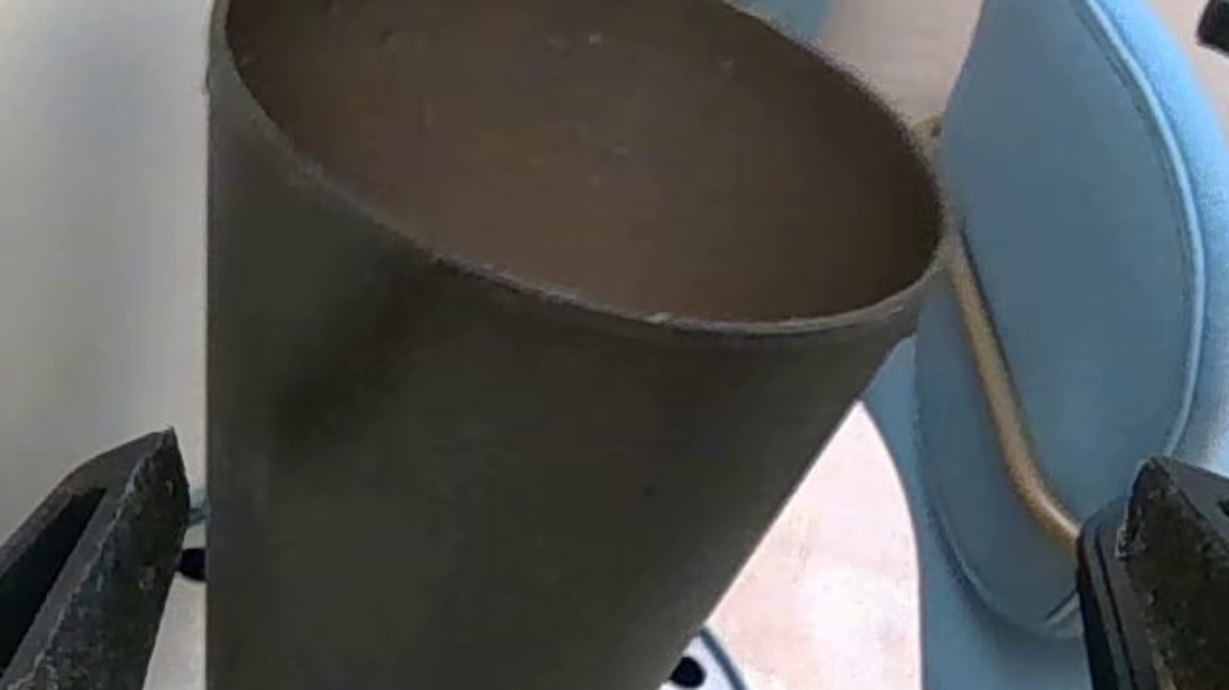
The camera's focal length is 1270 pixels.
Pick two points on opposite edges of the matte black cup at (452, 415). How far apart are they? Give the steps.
Actual size ≈ 6.5 cm
Opposite edges: (208, 415), (844, 415)
Size in pixels = 844 - 208 = 636 px
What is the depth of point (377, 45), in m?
0.142
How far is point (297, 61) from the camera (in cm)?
13.5
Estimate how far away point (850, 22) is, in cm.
112.5
